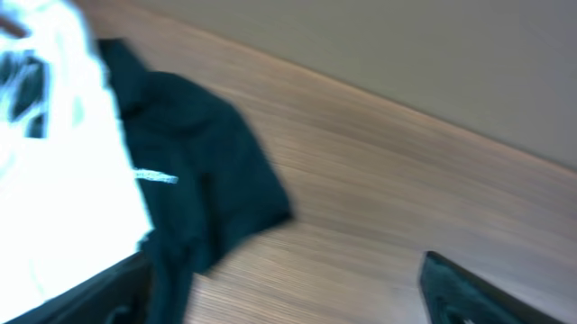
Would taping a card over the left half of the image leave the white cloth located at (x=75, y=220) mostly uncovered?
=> no
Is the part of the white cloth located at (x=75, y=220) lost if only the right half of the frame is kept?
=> yes
